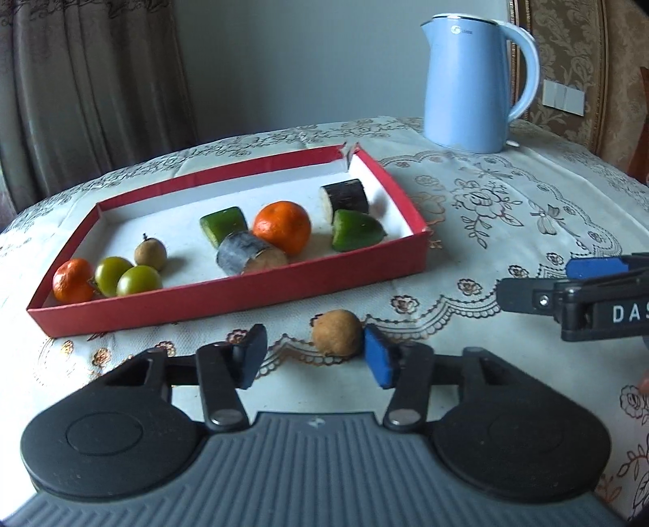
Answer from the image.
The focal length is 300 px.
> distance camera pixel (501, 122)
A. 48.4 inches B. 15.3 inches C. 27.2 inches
B
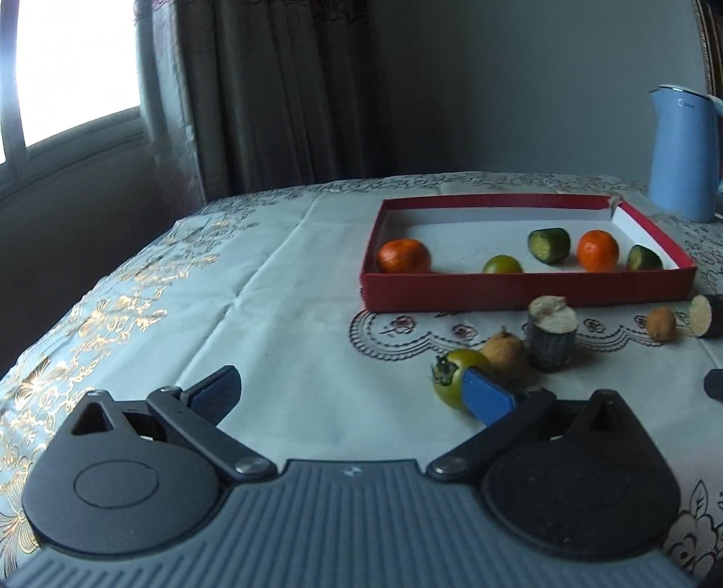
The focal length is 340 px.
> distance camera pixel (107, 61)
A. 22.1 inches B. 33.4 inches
A
